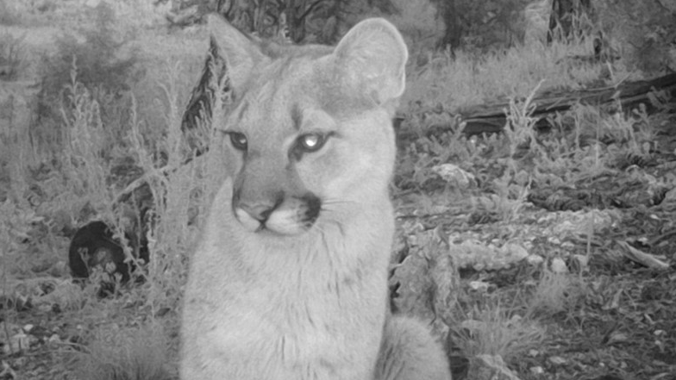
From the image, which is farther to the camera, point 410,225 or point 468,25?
point 468,25

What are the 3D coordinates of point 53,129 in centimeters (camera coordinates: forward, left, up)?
(635, 194, 41)

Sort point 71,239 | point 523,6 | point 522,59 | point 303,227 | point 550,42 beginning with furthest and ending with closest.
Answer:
1. point 523,6
2. point 550,42
3. point 522,59
4. point 71,239
5. point 303,227

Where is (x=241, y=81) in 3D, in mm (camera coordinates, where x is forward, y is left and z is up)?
(3008, 310, 350)

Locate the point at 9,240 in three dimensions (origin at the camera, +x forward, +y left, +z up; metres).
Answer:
(4.34, 1.53, -0.24)

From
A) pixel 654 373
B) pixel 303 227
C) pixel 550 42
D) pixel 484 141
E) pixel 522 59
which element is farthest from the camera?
pixel 550 42

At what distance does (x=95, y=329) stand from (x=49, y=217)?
131 centimetres

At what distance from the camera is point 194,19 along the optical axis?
791 centimetres

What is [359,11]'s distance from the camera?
8.54 m

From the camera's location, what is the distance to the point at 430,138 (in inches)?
240

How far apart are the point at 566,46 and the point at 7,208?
17.6 feet

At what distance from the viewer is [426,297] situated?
3.90 metres

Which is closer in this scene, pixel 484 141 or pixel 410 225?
pixel 410 225

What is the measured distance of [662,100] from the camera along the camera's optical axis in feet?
20.3

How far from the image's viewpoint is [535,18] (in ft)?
38.4

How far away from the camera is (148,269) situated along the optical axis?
411 cm

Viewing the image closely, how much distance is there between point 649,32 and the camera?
6.03m

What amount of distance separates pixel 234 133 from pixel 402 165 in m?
2.87

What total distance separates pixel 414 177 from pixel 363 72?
8.34ft

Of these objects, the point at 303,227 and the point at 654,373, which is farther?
the point at 654,373

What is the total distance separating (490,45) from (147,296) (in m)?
6.29

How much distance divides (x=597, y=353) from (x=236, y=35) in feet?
6.47

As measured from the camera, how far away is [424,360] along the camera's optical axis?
327cm
